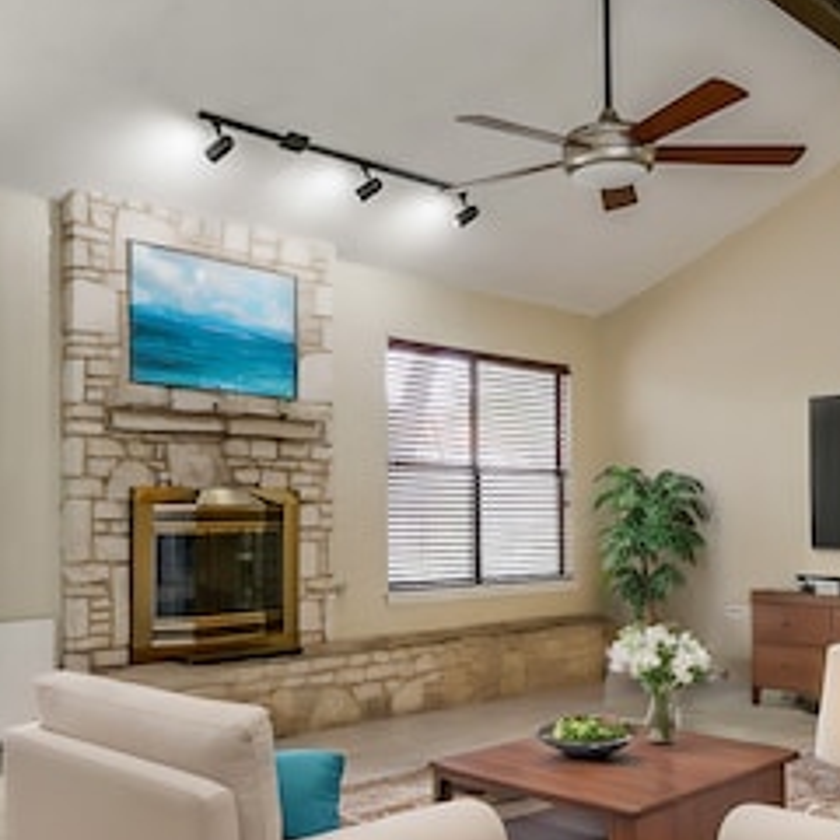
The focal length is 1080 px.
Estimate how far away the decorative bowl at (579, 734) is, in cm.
393.4
